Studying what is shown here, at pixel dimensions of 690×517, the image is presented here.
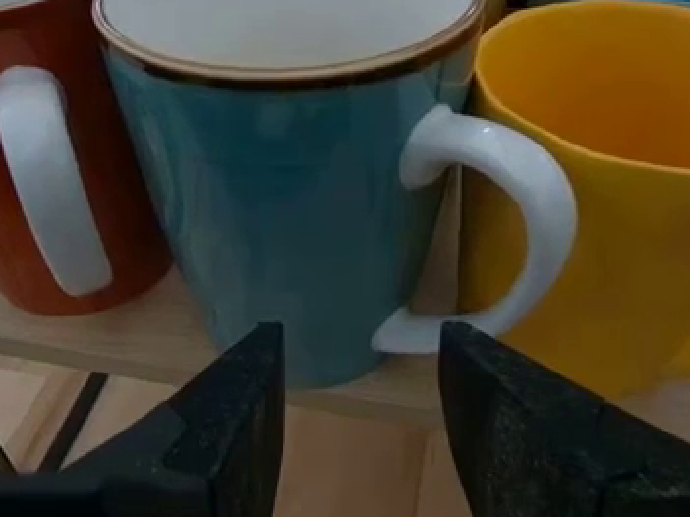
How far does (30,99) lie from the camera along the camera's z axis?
0.475ft

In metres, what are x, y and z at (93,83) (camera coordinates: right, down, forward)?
(-0.067, -0.047, 0.165)

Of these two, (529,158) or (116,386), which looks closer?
(529,158)

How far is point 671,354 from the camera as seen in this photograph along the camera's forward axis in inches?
6.96

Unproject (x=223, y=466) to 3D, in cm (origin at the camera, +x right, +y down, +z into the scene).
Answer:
(-1.2, 2.0, 6.2)

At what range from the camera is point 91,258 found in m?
0.160

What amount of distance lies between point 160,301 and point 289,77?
0.140m

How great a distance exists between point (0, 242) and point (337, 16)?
0.424 feet

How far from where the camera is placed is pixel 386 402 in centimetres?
20.2

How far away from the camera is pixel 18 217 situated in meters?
0.187

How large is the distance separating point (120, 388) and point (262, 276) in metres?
0.240

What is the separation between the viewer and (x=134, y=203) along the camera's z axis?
20.3 centimetres

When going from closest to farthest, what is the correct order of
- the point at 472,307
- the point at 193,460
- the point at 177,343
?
the point at 193,460 → the point at 472,307 → the point at 177,343

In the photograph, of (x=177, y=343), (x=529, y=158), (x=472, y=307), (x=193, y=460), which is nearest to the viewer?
(x=193, y=460)

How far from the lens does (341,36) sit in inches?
5.59

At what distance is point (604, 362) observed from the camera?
7.07 inches

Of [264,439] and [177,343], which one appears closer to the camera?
[264,439]

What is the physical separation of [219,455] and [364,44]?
0.103 m

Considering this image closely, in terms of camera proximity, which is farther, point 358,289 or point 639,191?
point 358,289

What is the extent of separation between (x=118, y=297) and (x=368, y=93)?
0.144 m

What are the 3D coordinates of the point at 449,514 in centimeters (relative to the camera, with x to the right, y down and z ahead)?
(5.1, 12.7, 32.1)

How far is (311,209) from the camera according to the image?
0.148m

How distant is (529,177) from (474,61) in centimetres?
3.6
